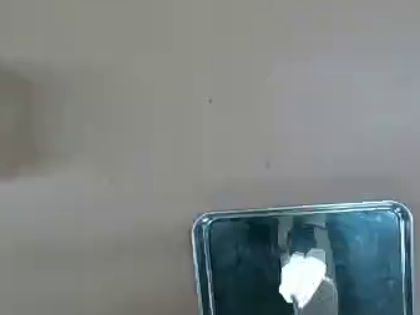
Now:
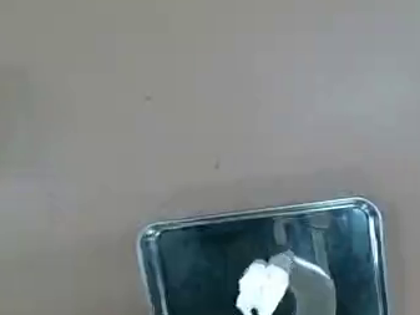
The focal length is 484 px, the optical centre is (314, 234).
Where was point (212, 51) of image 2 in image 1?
[269, 63]
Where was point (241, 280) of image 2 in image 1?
[283, 269]
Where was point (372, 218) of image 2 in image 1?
[403, 220]
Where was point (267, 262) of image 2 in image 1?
[306, 254]
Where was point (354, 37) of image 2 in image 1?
[396, 59]
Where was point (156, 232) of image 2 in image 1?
[209, 220]
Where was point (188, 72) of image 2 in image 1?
[246, 81]
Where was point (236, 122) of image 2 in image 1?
[286, 127]
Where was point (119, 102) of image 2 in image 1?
[181, 104]
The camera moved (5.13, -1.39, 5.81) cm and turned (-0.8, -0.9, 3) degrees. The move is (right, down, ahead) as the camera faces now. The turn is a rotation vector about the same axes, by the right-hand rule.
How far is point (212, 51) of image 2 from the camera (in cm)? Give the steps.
In image 1: (269, 63)
Lens distortion: small
With the camera's turn undone = (269, 63) rotated by (0.8, 0.9, -3) degrees = (267, 58)
Parallax in x = 267 - 212 = 55 px
Pixels from centre = 267 - 314 = -47 px
Depth = (focal length * move right - pixels from centre * move ahead) / parallax = (484 * 5.13 - (-47) * 5.81) / 55 = (2482.92 - (-273.07)) / 55 = 2755.99 / 55 = 50.1 cm
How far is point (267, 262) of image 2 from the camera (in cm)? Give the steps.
In image 1: (306, 254)
Lens distortion: small
With the camera's turn undone = (306, 254) rotated by (0.8, 0.9, -3) degrees = (314, 247)
Parallax in x = 314 - 267 = 47 px
Pixels from centre = 314 - 314 = 0 px
Depth = (focal length * move right - pixels from centre * move ahead) / parallax = (484 * 5.13 - 0 * 5.81) / 47 = (2482.92 - 0) / 47 = 2482.92 / 47 = 52.8 cm
